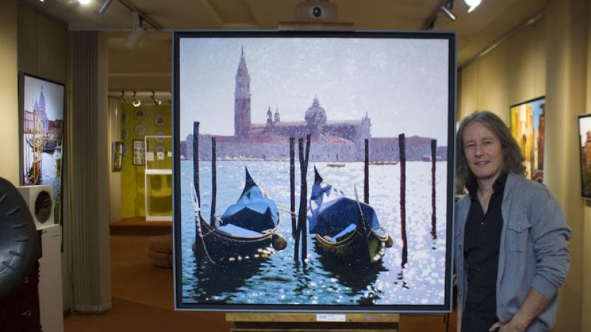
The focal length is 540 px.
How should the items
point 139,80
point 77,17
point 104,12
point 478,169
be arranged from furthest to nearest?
point 139,80, point 77,17, point 104,12, point 478,169

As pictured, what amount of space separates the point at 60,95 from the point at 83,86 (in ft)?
0.85

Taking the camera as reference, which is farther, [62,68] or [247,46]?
[62,68]

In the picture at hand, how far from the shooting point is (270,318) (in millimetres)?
2136

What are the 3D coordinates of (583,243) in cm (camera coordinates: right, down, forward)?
(210, 57, 380)

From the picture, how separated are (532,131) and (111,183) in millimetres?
9650

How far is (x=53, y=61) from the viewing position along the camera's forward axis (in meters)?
5.37

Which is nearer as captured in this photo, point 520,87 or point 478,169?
point 478,169

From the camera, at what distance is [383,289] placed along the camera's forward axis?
208cm

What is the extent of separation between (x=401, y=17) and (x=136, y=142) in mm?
9202

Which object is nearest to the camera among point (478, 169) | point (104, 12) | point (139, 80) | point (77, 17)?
point (478, 169)

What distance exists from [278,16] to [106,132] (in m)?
2.20

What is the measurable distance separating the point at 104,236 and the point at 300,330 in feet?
13.2

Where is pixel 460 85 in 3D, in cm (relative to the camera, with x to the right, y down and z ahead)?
(249, -121, 803)

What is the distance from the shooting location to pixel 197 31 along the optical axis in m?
2.07

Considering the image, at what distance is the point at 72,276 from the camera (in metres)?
5.68

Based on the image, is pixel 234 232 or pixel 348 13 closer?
pixel 234 232

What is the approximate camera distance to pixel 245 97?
2.09m

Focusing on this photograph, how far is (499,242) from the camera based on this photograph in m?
1.77

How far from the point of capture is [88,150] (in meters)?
5.60

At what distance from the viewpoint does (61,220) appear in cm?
550

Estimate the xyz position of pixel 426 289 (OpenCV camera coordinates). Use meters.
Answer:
(0.51, 0.48, 2.06)

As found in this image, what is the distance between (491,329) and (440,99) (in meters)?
0.85
